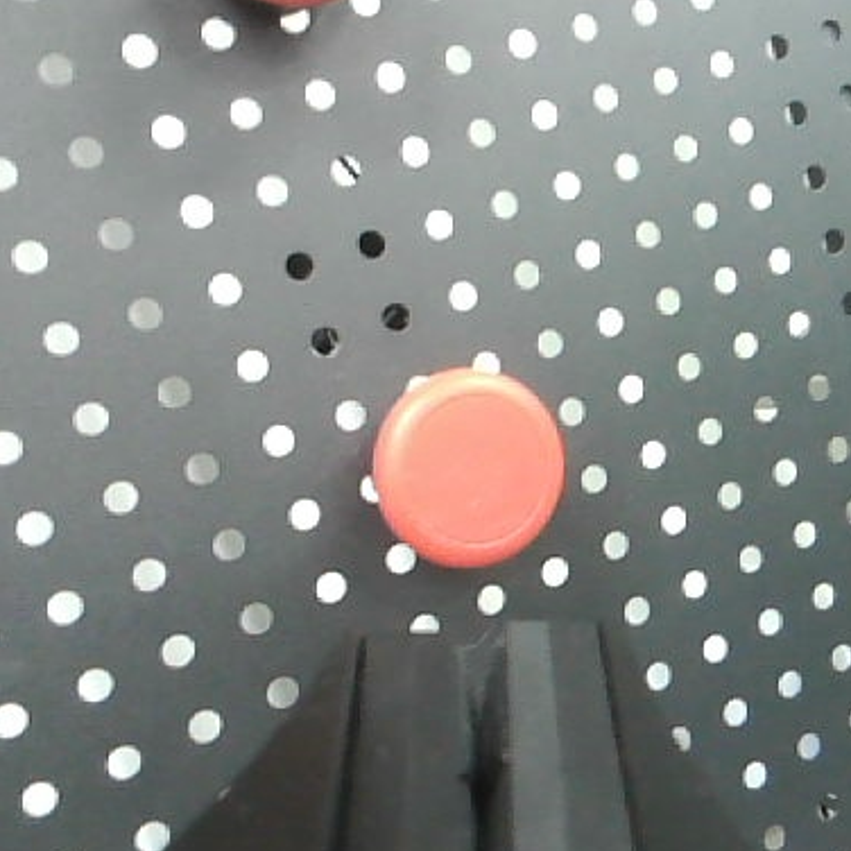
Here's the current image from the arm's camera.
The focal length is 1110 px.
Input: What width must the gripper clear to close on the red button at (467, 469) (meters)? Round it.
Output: Approx. 0.04 m
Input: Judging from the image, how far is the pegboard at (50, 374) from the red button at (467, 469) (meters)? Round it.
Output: Approx. 0.08 m
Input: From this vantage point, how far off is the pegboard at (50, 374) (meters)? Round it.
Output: Approx. 0.22 m
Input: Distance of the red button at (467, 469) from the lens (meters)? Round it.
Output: Approx. 0.22 m
